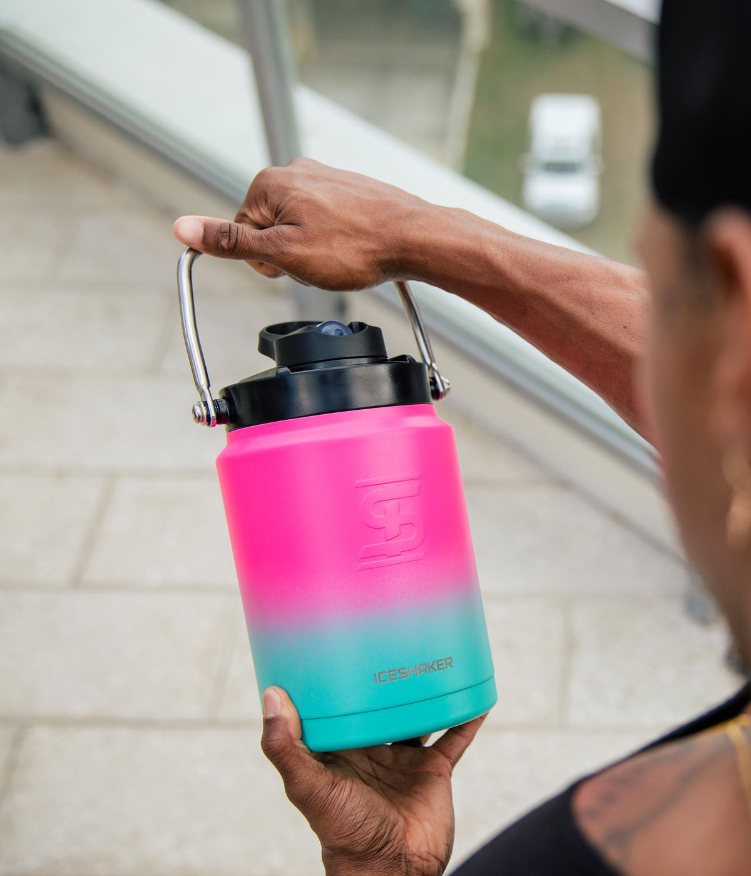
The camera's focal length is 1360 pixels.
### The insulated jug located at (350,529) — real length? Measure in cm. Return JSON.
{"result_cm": 27.7}

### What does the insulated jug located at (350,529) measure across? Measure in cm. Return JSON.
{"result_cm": 12.1}

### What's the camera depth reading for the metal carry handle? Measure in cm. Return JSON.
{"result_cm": 74.9}

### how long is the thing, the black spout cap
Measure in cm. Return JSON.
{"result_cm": 6.9}

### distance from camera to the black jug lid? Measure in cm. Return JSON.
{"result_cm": 71.1}

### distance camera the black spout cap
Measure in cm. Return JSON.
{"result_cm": 73.7}

